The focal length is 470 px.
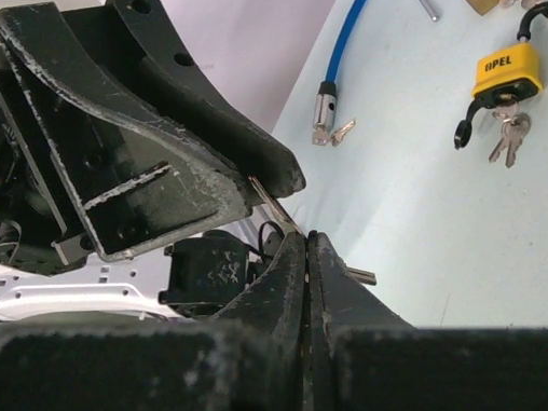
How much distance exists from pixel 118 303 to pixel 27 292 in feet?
0.295

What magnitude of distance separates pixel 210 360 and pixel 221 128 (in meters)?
0.129

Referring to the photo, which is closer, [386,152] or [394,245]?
[394,245]

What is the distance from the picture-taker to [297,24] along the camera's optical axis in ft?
2.291

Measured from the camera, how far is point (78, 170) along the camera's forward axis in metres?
0.170

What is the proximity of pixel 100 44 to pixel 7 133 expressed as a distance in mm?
92

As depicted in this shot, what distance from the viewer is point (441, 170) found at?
1.311 ft

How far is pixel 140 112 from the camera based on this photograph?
14.8 centimetres

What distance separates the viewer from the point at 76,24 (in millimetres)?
180

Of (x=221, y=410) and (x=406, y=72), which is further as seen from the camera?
(x=406, y=72)

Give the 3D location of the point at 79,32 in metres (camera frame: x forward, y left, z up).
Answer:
(0.179, 0.073, 0.066)

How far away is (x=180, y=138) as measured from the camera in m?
0.142

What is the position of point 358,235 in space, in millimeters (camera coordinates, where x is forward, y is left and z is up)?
(475, -88, -31)

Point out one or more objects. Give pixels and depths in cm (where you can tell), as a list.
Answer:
- yellow padlock [507, 71]: 33.2 cm
- blue cable lock [348, 21]
- thin silver key [272, 205]

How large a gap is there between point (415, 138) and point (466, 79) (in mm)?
71

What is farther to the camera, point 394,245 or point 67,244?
point 394,245

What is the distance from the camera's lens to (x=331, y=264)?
111mm

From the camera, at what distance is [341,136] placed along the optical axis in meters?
0.542
